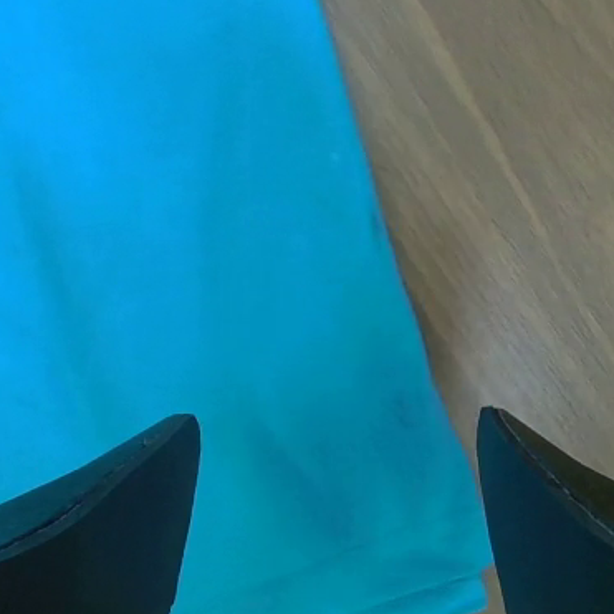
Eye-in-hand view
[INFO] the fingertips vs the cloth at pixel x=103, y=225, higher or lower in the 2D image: lower
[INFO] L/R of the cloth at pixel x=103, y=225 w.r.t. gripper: left
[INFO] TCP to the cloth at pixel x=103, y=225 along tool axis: 2.4 in
